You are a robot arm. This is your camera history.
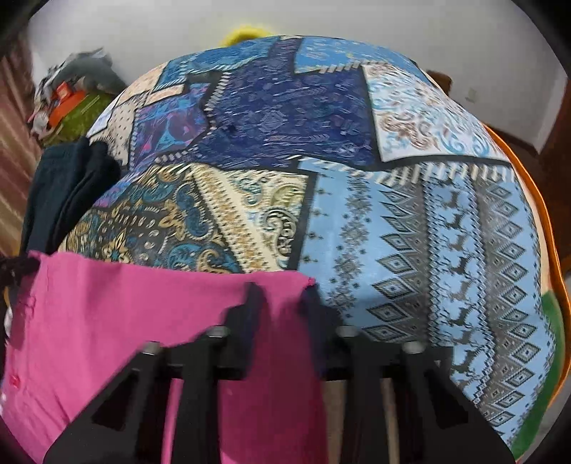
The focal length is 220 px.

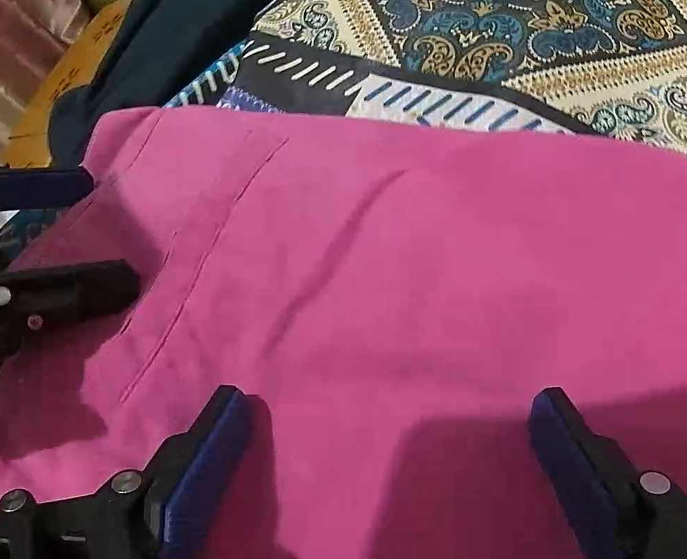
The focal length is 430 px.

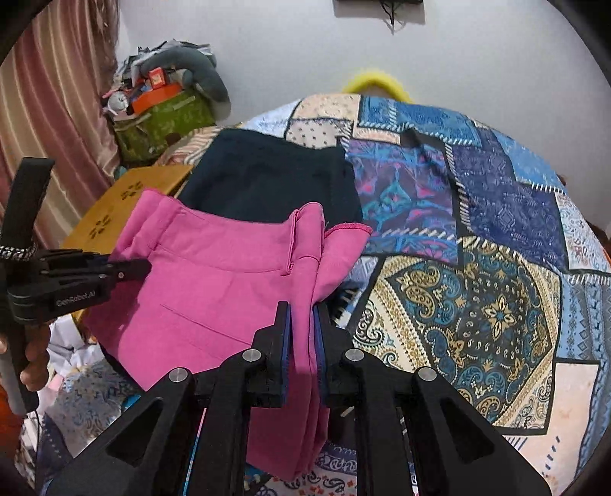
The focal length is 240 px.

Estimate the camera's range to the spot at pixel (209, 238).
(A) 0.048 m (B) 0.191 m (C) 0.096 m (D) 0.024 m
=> B
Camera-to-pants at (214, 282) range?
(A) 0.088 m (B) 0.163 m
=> B
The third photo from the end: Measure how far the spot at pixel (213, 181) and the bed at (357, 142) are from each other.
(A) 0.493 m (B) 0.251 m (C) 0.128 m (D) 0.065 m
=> C
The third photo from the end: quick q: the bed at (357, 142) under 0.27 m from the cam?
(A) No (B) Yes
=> B
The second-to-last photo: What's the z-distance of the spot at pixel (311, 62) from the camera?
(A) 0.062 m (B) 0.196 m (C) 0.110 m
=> B
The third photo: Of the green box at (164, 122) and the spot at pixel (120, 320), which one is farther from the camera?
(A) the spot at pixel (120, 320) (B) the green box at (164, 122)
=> B
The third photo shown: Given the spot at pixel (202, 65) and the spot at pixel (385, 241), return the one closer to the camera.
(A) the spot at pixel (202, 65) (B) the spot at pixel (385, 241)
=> B
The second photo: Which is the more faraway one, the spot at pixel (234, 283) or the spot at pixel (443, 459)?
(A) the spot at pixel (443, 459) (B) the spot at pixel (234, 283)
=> B
